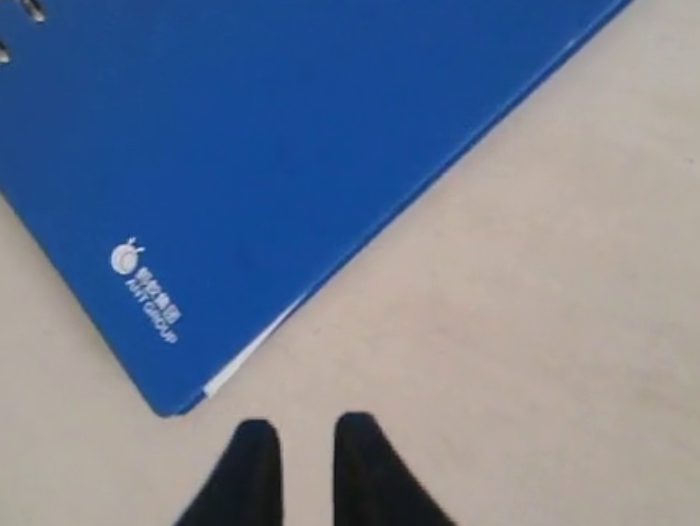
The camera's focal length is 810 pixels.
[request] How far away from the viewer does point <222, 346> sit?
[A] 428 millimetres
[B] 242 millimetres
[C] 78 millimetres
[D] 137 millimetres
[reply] B
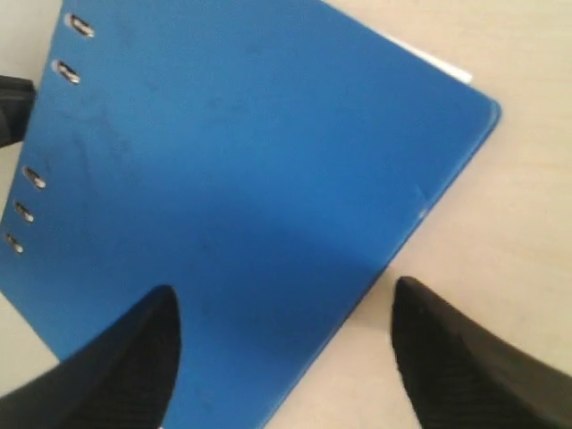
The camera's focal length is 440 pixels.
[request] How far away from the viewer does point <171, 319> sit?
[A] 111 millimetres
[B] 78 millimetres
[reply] A
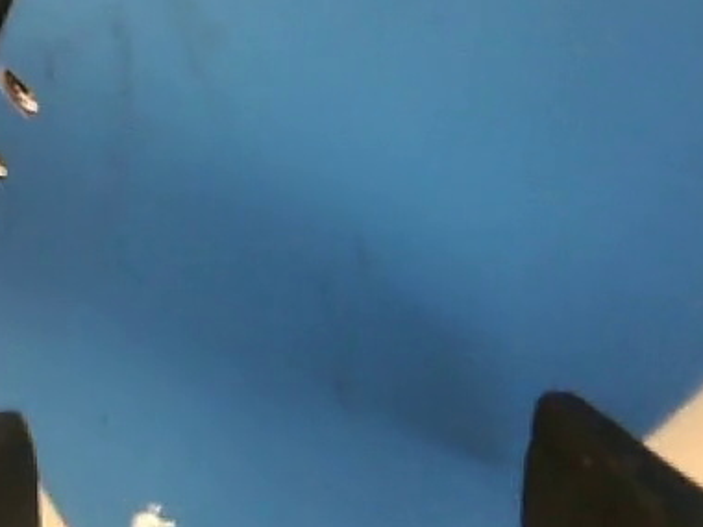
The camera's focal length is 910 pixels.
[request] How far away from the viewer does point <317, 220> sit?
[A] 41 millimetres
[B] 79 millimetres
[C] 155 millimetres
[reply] C
